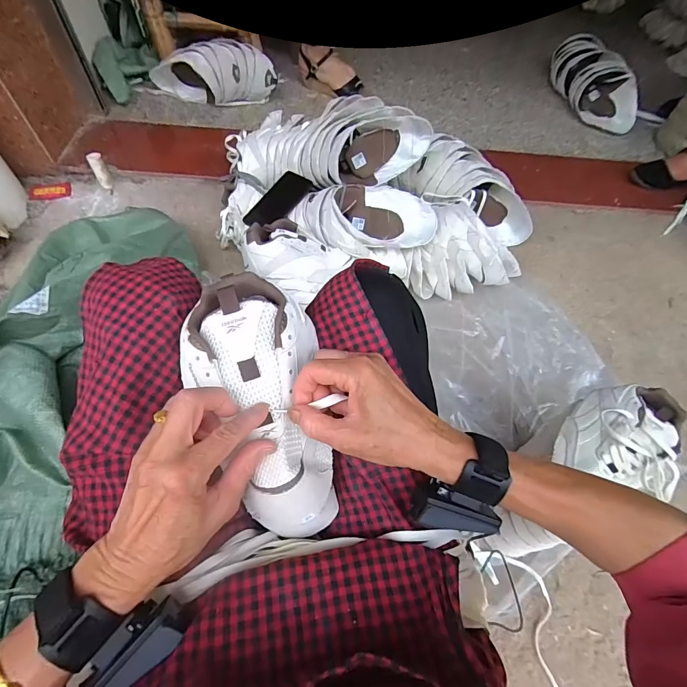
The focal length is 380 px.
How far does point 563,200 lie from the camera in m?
0.997

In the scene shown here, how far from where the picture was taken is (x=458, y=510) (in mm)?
303

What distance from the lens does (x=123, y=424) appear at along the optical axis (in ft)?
1.011

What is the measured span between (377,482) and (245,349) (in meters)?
0.165

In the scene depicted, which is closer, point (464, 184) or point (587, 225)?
point (464, 184)

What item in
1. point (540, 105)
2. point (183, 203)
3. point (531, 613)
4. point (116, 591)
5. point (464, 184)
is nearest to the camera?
point (116, 591)

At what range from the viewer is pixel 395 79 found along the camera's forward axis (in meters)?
1.221

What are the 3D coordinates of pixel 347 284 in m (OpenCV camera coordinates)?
(0.004, -0.060, 0.382)

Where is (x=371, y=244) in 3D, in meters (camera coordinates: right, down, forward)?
(0.055, -0.198, 0.751)

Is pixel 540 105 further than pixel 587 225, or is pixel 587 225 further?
pixel 540 105

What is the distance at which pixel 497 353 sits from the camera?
0.814 meters

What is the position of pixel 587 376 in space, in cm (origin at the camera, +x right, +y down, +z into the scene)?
(52.4, 7.2, 80.7)

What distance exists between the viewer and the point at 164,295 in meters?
0.354

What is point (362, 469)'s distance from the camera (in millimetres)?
336

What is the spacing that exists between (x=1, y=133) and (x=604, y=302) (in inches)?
56.65

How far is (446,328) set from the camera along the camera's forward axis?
831 millimetres

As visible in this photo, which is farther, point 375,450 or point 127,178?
point 127,178

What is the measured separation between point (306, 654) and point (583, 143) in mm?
1373

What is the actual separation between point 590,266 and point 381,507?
87.5cm

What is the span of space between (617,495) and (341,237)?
0.611 m

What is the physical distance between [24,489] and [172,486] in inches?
12.72

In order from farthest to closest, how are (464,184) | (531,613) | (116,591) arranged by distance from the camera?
1. (464,184)
2. (531,613)
3. (116,591)

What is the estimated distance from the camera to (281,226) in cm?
73.4
